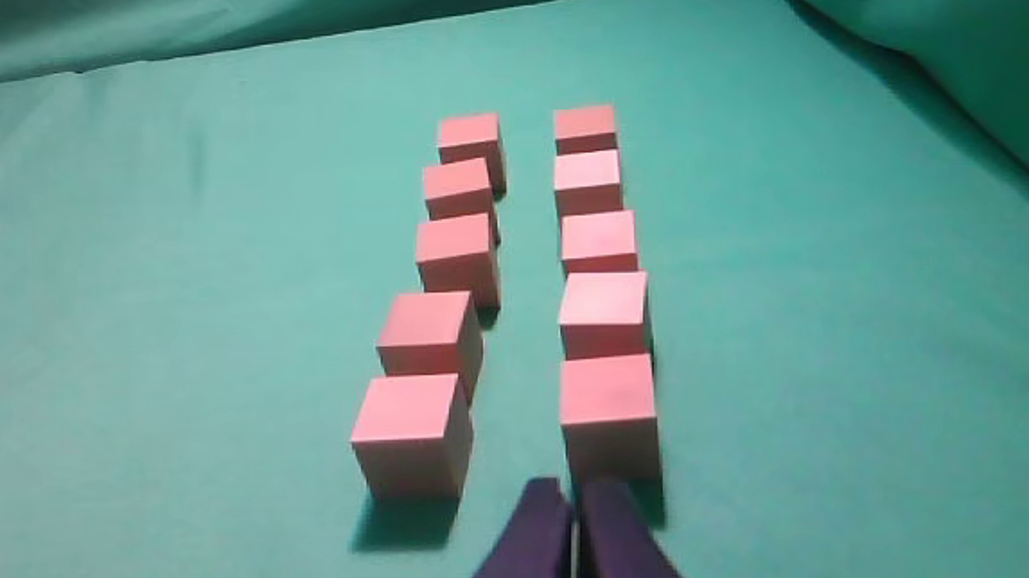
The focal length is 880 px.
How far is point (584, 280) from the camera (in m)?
0.33
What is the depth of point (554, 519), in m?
0.10
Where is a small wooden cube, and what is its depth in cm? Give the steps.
Position in the image: (604, 318)
Endpoints: (559, 316), (648, 313)
Apparent size = sqrt((648 - 559)^2 + (316 - 313)^2) = 89 px
Physical size ≈ 3.2 cm
Distance from the camera = focal length * physical size / apparent size = 880 * 3.2 / 89 = 31.6 cm
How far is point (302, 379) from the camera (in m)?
0.34
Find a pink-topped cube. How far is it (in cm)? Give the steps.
Position in the image: (609, 417)
Endpoints: (561, 424), (655, 415)
Apparent size = sqrt((655 - 561)^2 + (424 - 415)^2) = 94 px
Physical size ≈ 3.0 cm
Distance from the camera = focal length * physical size / apparent size = 880 * 3.0 / 94 = 28.1 cm
